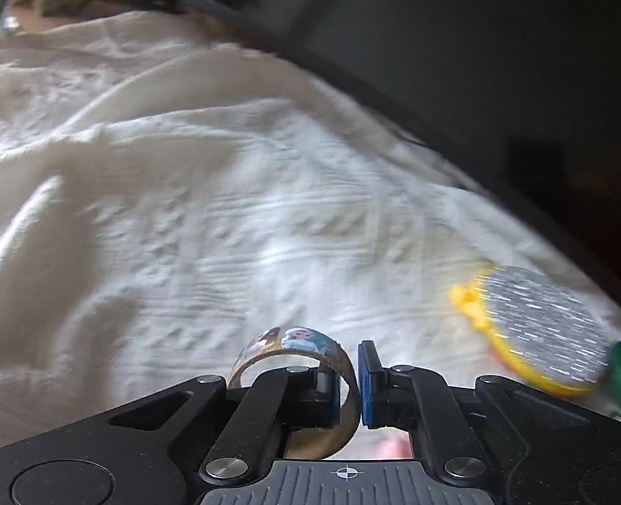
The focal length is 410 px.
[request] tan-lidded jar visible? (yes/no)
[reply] No
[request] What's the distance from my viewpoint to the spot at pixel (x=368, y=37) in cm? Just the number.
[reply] 35.2
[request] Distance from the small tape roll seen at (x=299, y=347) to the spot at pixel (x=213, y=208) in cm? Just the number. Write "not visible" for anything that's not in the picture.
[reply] 15.0
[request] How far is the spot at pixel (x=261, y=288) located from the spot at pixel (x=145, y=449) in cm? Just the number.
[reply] 17.4
